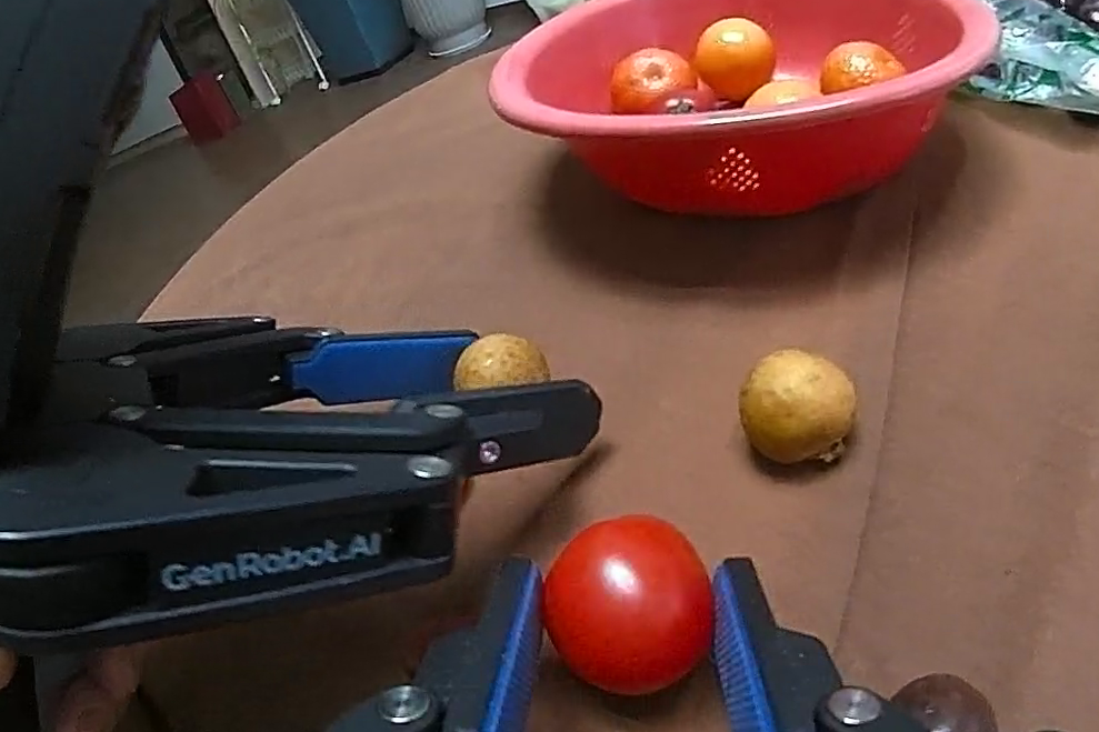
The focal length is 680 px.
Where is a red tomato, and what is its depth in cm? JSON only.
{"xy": [629, 602], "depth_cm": 10.8}
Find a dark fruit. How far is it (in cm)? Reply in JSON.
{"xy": [946, 708], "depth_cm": 9.5}
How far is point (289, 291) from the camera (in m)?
0.29
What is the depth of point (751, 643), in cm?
9.3
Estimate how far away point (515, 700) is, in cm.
8.7
